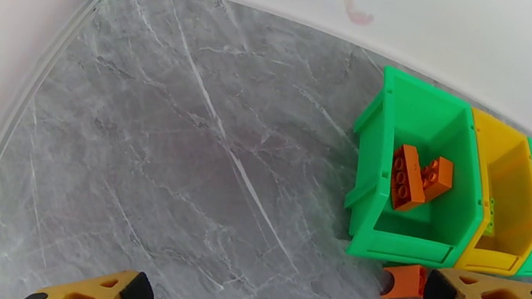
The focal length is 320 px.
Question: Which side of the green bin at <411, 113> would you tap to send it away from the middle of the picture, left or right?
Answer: left

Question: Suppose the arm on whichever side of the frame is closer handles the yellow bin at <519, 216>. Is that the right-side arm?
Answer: yes

